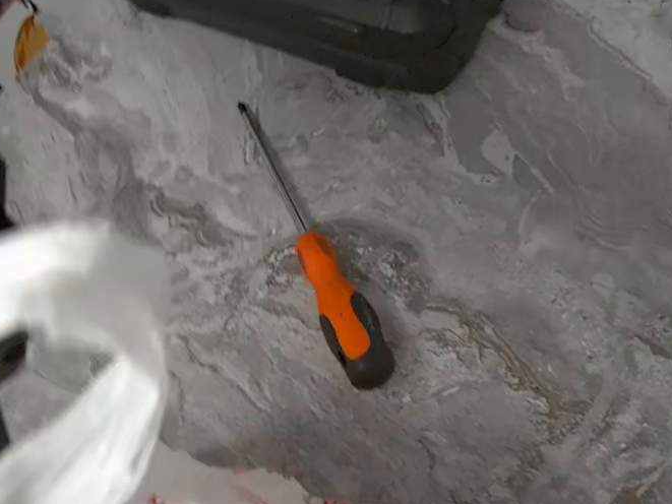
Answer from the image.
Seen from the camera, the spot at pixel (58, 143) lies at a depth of 59.2 cm.
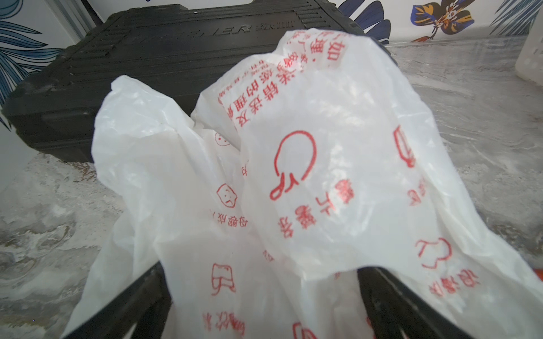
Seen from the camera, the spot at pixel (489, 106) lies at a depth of 23.9 cm.
